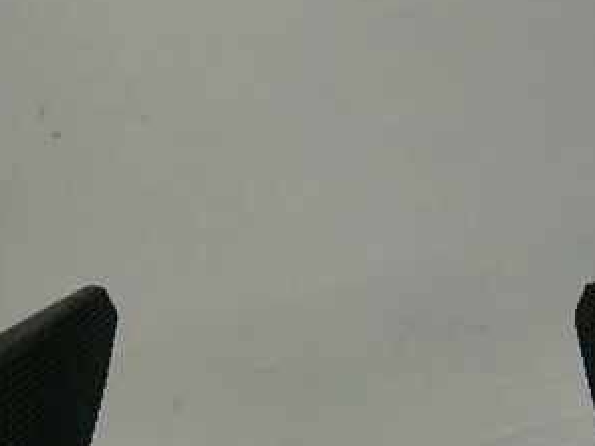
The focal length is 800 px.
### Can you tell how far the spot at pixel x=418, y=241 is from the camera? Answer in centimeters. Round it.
50

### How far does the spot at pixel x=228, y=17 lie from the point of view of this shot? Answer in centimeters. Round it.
61

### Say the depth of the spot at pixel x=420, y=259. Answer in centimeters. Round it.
49

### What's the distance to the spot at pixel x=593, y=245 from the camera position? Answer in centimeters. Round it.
47

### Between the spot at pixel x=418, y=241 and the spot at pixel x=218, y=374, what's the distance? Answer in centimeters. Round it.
15

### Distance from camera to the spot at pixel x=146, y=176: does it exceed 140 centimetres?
no

